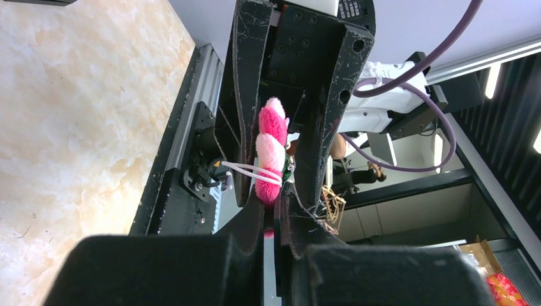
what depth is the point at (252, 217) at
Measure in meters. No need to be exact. 0.10 meters
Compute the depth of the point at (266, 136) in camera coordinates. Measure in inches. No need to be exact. 5 inches
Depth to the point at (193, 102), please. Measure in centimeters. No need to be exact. 52 centimeters
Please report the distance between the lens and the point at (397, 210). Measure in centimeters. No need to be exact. 408 centimeters
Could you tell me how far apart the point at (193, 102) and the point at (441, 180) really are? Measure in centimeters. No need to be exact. 435 centimeters
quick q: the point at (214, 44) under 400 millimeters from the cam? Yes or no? no
